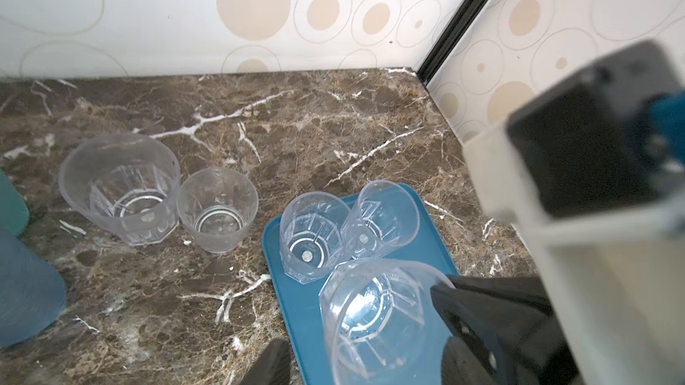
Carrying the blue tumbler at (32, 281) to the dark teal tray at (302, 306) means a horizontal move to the right in the frame.
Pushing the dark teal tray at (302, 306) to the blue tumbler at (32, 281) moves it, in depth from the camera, closer
